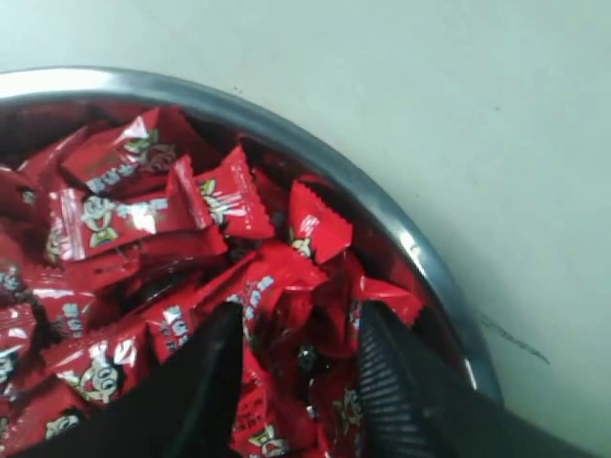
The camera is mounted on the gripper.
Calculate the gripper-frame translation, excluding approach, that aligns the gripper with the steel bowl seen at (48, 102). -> Left by 68mm, up by 54mm.
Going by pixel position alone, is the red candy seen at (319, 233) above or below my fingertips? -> Above.
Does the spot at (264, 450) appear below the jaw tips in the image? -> Yes.
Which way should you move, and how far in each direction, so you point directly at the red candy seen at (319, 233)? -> Right by 5mm, up by 20mm.
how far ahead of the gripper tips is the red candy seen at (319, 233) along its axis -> ~17mm.
